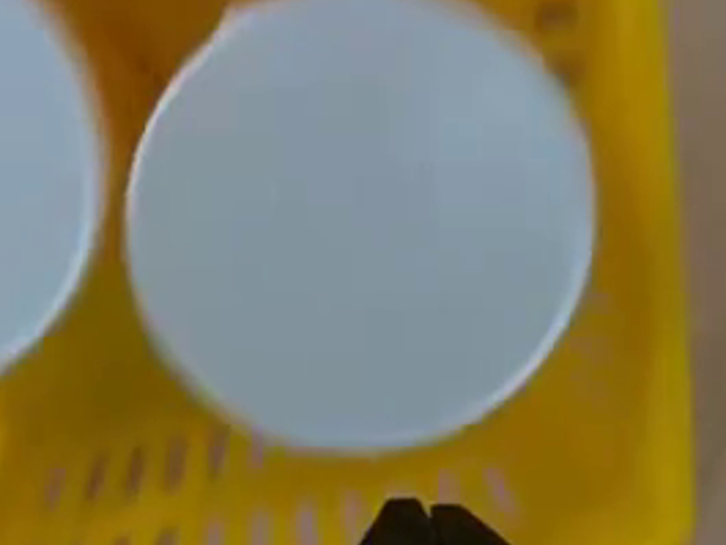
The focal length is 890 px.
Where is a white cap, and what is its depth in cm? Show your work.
Pixel: (360, 209)
Endpoints: (225, 408), (495, 26)
Size in pixels = √((495 − 225)² + (408 − 26)²) = 468 px
Physical size ≈ 4.3 cm
Distance = focal length × physical size / size in pixels = 890 × 4.3 / 468 = 8.2 cm
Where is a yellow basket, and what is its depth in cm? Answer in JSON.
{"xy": [31, 543], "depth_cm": 14.1}
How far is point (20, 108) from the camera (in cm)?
7.7
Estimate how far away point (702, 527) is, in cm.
17.9
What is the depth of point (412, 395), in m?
0.09
